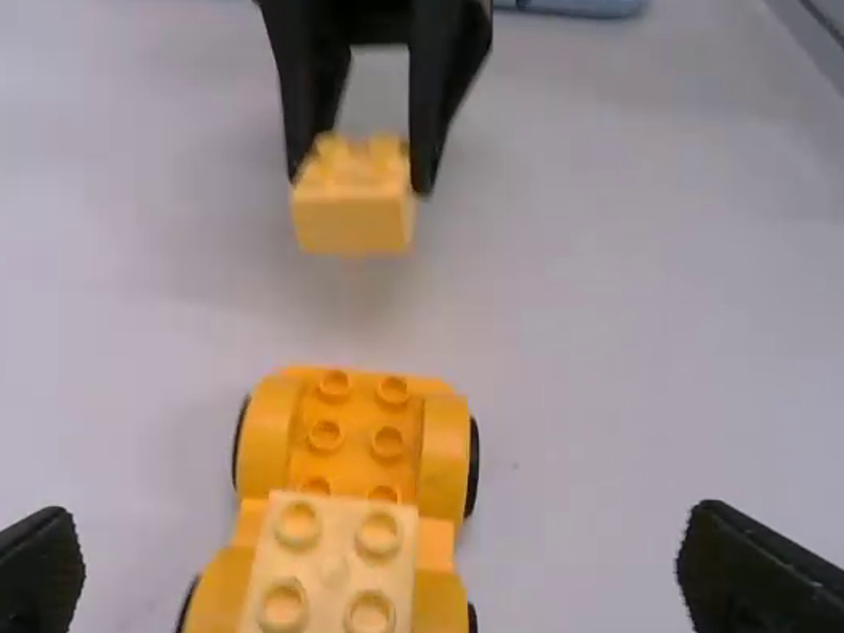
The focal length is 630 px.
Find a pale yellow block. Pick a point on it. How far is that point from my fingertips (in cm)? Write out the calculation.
Where the fingertips would meet: at (382, 539), depth ≈ 9.5 cm
Pale yellow block: at (330, 587), depth ≈ 12.0 cm
Ahead = object depth - fingertip depth = 12.0 - 9.5 = 2.5 cm
Right of the fingertips ≈ -1.0 cm
Down from the fingertips ≈ 1.9 cm
Total distance = √(ahead² + right² + down²) = √(2.5² + (-1.0)² + 1.9²) = 3.3 cm
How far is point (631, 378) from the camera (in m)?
0.207
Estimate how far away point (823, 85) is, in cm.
35.3
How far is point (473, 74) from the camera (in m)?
0.220
